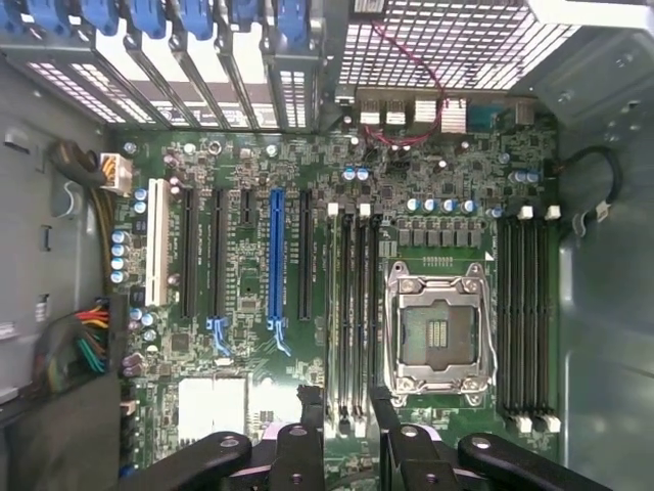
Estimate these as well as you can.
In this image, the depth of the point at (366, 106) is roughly 27.6 cm.
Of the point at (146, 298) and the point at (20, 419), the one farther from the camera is the point at (146, 298).
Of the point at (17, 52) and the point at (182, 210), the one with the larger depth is the point at (182, 210).
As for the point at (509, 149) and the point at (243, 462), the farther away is the point at (509, 149).
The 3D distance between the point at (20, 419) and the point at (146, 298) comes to 10.4 cm.
